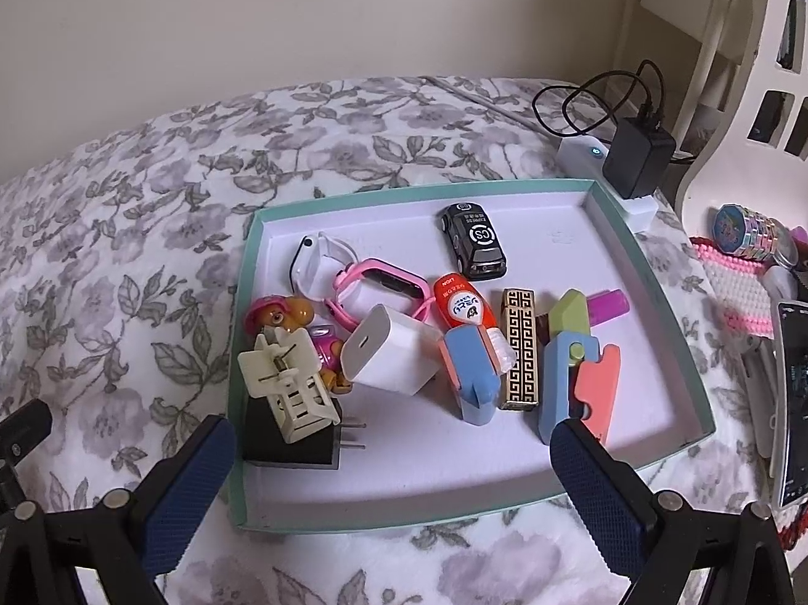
closest between the black toy car and the tray ... the tray
width across the black toy car ... 3.3 centimetres
